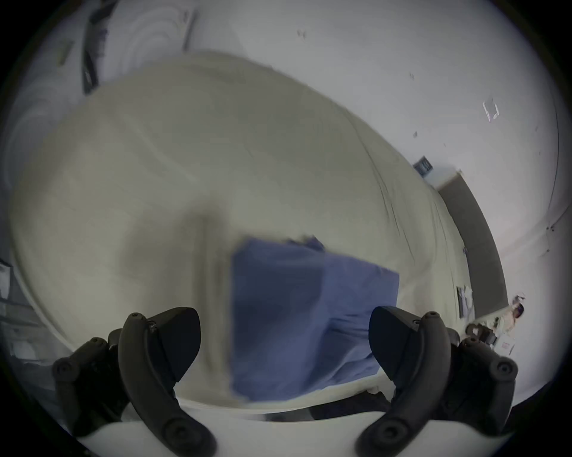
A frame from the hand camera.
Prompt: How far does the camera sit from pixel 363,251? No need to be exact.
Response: 328mm

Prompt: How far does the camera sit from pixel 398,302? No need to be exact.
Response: 316mm

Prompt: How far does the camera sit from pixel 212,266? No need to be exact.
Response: 203mm

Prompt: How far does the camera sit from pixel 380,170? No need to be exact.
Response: 639mm

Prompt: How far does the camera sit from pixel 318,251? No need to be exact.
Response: 271mm

